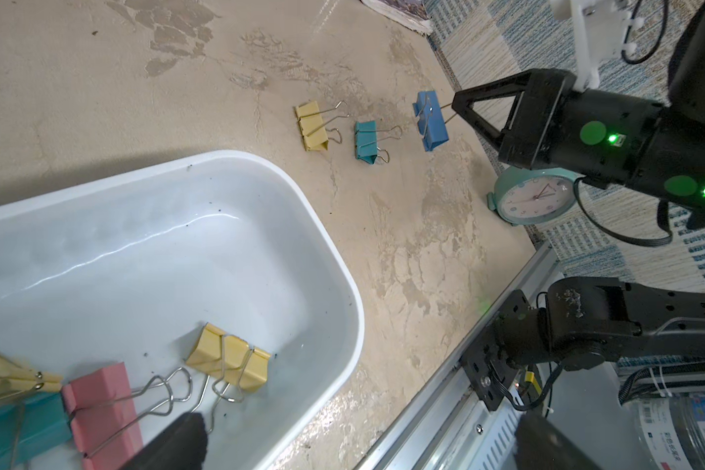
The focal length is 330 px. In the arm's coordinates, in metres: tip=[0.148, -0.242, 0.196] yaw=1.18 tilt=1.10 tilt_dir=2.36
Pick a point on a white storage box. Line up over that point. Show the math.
White storage box: at (88, 275)
Where the gripper would land: (202, 433)
Gap right in the image ≈ -0.088 m
Gap up in the image ≈ 0.080 m
Image right, in the arm's axes = (cos(yaw), sin(yaw)) = (cos(1.18), sin(1.18)) = (0.381, 0.925)
Image up, in the arm's axes = (-sin(yaw), cos(yaw)) = (-0.925, 0.381)
Move = gap right × image right + gap up × image up = -0.088 × (0.381, 0.925) + 0.080 × (-0.925, 0.381) = (-0.108, -0.051) m
Goal = tip + move = (0.148, -0.242) + (-0.108, -0.051) = (0.040, -0.293) m
Distance to move = √((-0.108)² + (-0.051)²) = 0.119 m
Lined up already (within 0.02 m)? 0.119 ≥ 0.02, so no
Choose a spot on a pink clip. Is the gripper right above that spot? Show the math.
Pink clip: at (98, 388)
Where the gripper would land: (202, 433)
Gap right in the image ≈ -0.064 m
Gap up in the image ≈ 0.019 m
Image right, in the arm's axes = (cos(yaw), sin(yaw)) = (cos(1.18), sin(1.18)) = (0.381, 0.925)
Image up, in the arm's axes = (-sin(yaw), cos(yaw)) = (-0.925, 0.381)
Move = gap right × image right + gap up × image up = -0.064 × (0.381, 0.925) + 0.019 × (-0.925, 0.381) = (-0.042, -0.052) m
Goal = tip + move = (0.148, -0.242) + (-0.042, -0.052) = (0.106, -0.294) m
Distance to move = √((-0.042)² + (-0.052)²) = 0.067 m
Lined up (within 0.02 m)? 0.067 ≥ 0.02, so no
